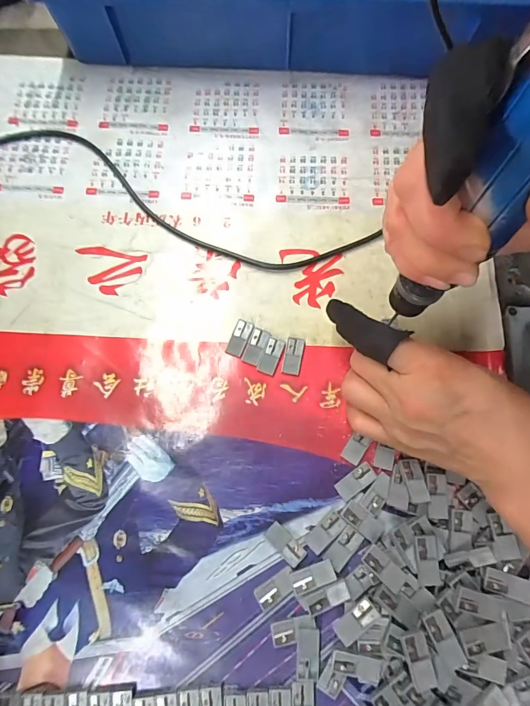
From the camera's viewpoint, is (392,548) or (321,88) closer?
(392,548)

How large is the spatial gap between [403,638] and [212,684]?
117mm

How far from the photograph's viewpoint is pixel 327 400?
0.285 m

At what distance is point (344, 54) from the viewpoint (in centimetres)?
34.6

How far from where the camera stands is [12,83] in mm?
370

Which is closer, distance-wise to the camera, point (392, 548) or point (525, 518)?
point (525, 518)

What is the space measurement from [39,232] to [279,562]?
31.6 centimetres

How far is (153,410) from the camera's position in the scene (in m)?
0.285

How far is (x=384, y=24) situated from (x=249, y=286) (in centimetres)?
23.8

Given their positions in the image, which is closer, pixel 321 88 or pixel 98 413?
pixel 98 413

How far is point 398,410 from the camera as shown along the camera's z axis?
0.231 meters

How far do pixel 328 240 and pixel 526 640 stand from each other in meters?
0.296

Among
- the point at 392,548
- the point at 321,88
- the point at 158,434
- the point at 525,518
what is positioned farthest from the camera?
the point at 321,88

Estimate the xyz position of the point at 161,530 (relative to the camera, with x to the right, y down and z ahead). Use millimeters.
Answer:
(-69, 119, 262)

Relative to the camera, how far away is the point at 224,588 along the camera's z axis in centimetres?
25.2

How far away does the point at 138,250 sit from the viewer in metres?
0.321

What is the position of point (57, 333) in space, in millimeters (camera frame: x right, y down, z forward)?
(-159, -15, 299)

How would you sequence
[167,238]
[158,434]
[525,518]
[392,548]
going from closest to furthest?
[525,518], [392,548], [158,434], [167,238]

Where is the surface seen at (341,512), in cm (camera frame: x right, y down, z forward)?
(5.1, 10.7, 26.2)

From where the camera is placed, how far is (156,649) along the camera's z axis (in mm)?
244

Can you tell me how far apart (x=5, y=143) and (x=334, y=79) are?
0.305m

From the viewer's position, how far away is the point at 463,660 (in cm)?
22.3

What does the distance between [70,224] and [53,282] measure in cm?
5.5
